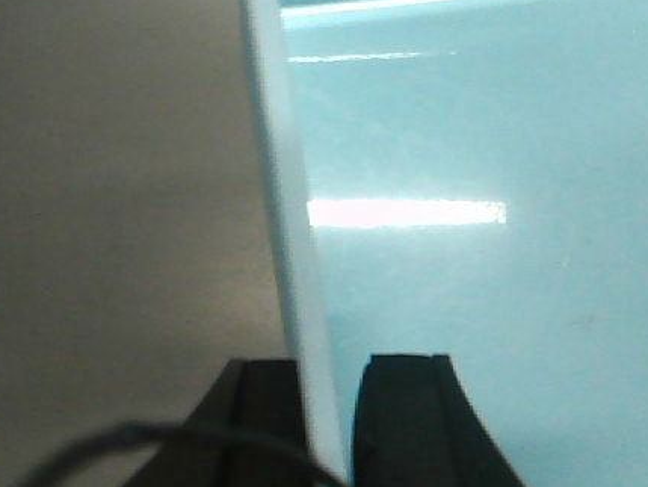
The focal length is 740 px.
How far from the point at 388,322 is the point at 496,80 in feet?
0.238

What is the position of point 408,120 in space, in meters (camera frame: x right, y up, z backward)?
(0.022, 0.032, -0.193)

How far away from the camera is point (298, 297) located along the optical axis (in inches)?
3.77

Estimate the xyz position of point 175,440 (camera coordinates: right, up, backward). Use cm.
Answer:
(-1.6, -2.2, -8.5)

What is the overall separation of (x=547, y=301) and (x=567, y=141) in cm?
4.4

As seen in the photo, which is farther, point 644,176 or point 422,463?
point 644,176

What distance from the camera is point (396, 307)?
182 mm

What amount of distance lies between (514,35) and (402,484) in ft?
0.506

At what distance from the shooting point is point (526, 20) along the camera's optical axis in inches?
8.00

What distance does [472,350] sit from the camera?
183 mm

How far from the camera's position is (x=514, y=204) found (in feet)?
0.634

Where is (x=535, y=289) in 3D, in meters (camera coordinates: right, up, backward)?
(0.053, -0.011, -0.188)

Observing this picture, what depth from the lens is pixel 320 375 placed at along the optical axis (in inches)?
3.54

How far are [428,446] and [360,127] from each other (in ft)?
0.386

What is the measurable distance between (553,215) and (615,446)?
57 mm

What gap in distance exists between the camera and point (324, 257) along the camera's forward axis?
18.5 cm

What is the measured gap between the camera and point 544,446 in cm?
17.8

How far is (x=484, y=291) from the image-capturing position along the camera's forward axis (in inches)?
7.38

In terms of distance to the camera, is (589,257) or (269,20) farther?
(589,257)

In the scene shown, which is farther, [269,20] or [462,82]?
[462,82]

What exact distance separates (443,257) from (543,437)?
4.8cm
